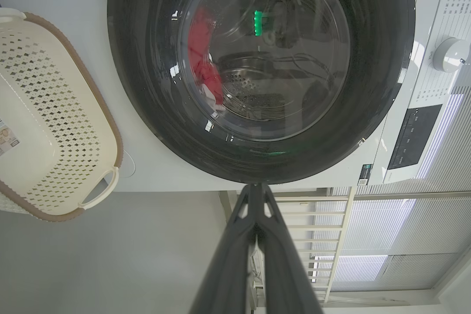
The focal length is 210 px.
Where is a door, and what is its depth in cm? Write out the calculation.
Pixel: (148, 108)
Opposite edges: (126, 92), (396, 92)
Span in the image = 396 - 126 = 270 px
True span ≈ 44.6 cm
Depth = focal length · true span / span in the image = 210 · 44.6 / 270 = 34.7 cm
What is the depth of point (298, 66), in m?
0.387
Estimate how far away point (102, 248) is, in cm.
51.6
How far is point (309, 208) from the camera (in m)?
1.483
